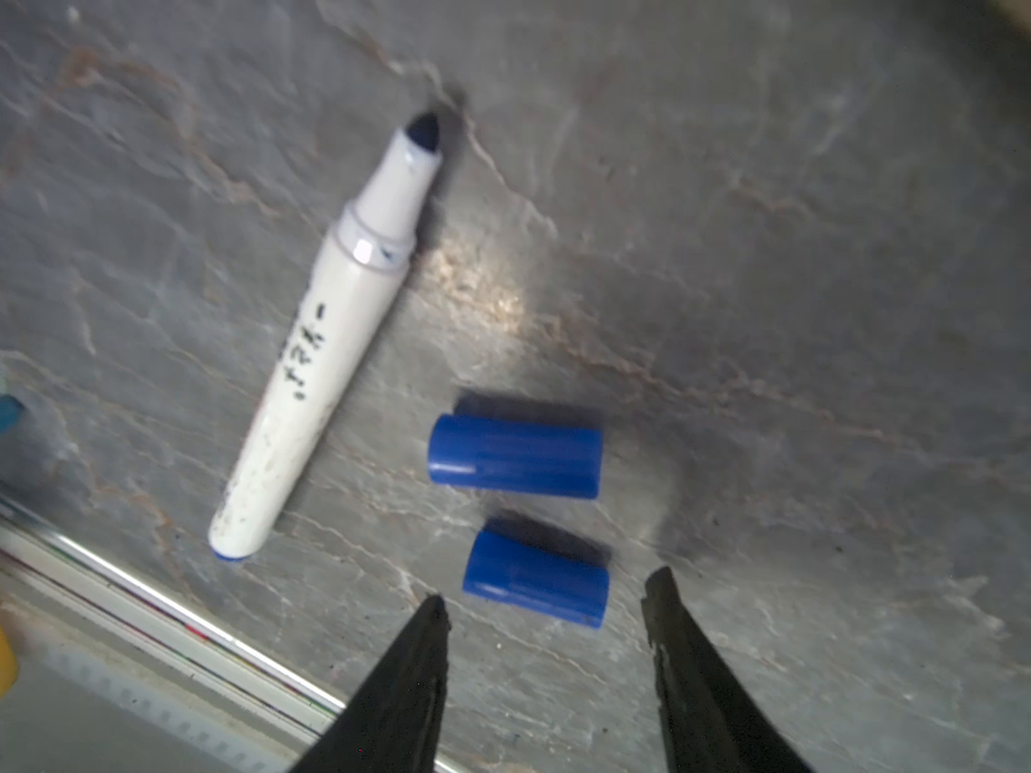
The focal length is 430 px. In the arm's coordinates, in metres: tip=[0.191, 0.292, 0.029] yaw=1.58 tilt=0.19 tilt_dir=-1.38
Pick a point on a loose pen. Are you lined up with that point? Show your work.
Loose pen: at (319, 348)
Where the gripper would land: (551, 585)
Gap right in the picture ≈ -0.041 m
Gap up in the picture ≈ 0.055 m
Picture right, in the arm's axes = (cos(yaw), sin(yaw)) = (cos(1.58), sin(1.58)) = (-0.009, 1.000)
Picture up, in the arm's axes = (-sin(yaw), cos(yaw)) = (-1.000, -0.009)
Move = gap right * picture right + gap up * picture up = -0.041 * (-0.009, 1.000) + 0.055 * (-1.000, -0.009) = (-0.055, -0.041) m
New position = tip + move = (0.191, 0.292) + (-0.055, -0.041) = (0.136, 0.251) m
Length of the move = sqrt((-0.055)^2 + (-0.041)^2) = 0.069 m
Lined up (within 0.02 m)? 0.069 >= 0.02, so no
